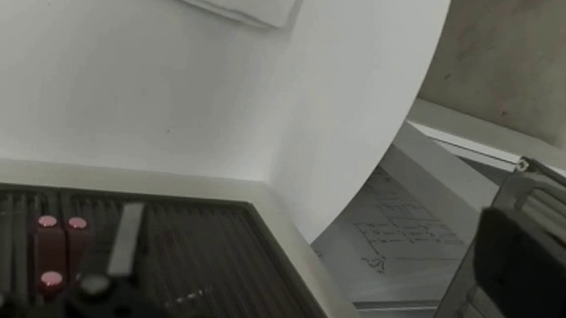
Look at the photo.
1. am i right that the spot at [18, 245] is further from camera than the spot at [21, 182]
No.
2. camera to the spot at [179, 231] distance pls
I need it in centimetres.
About 50.4 centimeters.
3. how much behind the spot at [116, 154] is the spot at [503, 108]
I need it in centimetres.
About 128.3 centimeters.
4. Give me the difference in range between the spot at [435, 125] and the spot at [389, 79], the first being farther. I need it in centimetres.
About 72.2 centimeters.
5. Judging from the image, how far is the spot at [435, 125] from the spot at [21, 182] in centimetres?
About 105.9 centimeters.
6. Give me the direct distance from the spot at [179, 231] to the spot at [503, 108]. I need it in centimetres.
About 154.6 centimeters.
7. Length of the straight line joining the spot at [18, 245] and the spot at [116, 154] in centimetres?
About 17.8 centimeters.
